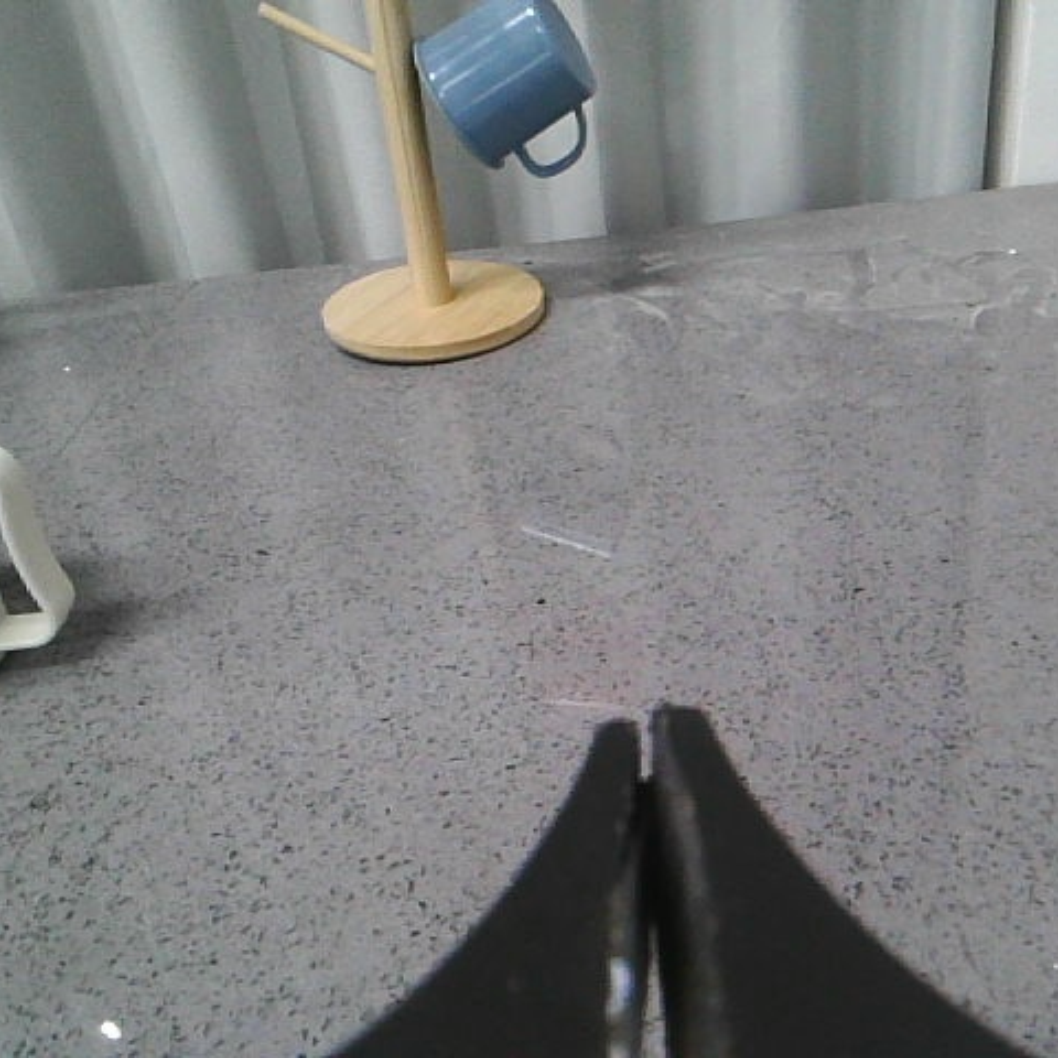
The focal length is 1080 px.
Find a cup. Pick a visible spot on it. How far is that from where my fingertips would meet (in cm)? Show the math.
Where the fingertips would meet: pixel (669, 801), depth ~ 11.7 cm
Cup: pixel (503, 71), depth ~ 52.5 cm
Ahead = object depth - fingertip depth = 52.5 - 11.7 = 40.8 cm
Right of the fingertips ~ -6.9 cm
Down from the fingertips ~ -24.0 cm
Straight-line distance = sqrt(ahead**2 + right**2 + down**2) = sqrt(40.8**2 + (-6.9)**2 + (-24.0)**2) = 47.8 cm
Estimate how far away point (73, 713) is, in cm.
36.4
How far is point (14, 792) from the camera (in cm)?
33.4
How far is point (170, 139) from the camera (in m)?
0.694
